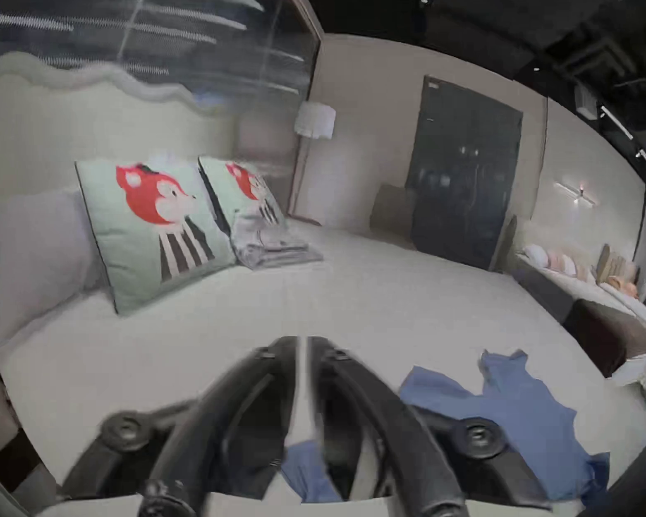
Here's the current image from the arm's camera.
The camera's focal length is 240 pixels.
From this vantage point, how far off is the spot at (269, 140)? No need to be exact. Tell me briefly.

Somewhere near 77 in.

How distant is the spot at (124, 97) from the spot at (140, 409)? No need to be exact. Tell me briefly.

Close to 40 in.

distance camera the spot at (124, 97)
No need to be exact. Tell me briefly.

21 in.

